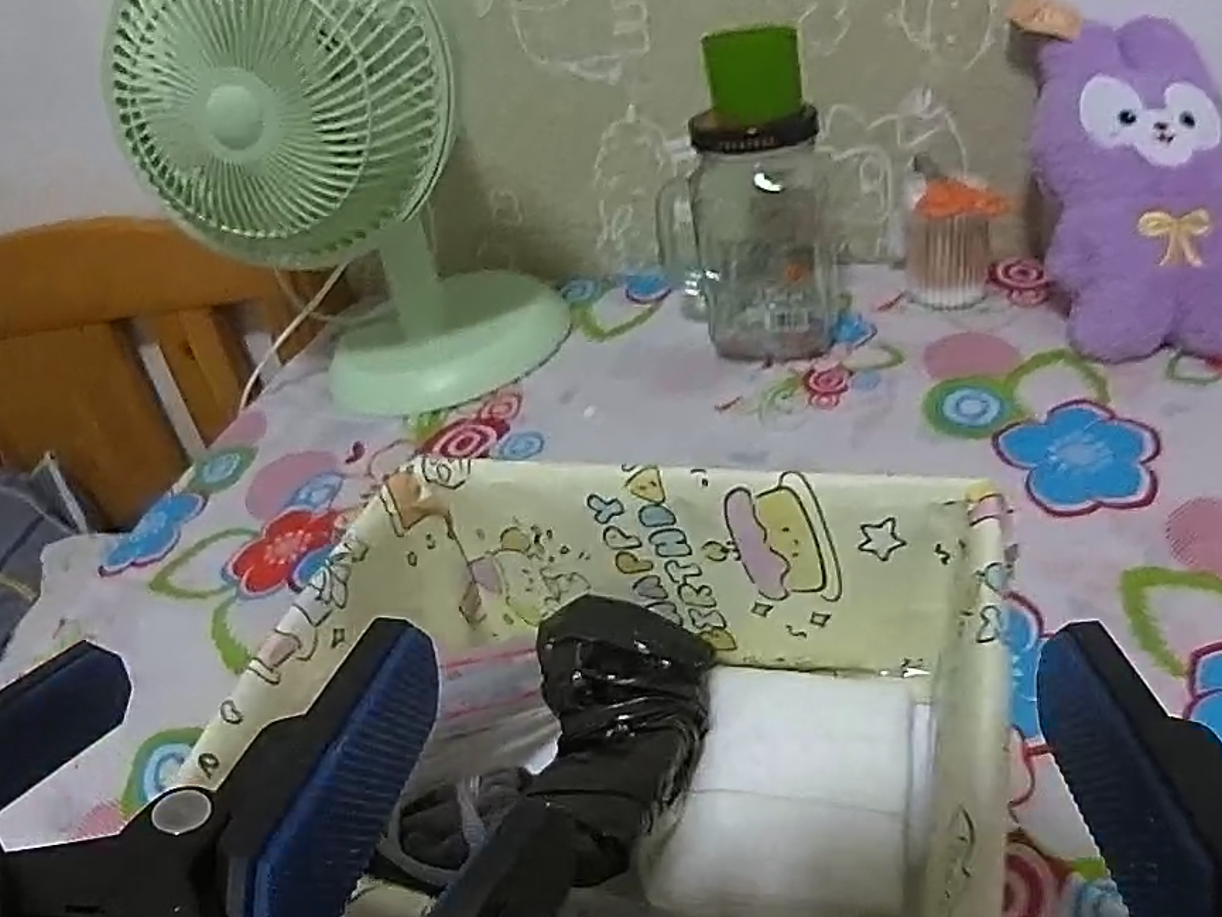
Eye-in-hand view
The purple plush bunny is how far from the camera in centimeters?
43.6 centimeters.
Depth check: which is nearer the camera, the cream cartoon-print fabric basket or the green lid?
The cream cartoon-print fabric basket.
How much is the width of the green lid in centimeters?
4.8 centimeters.
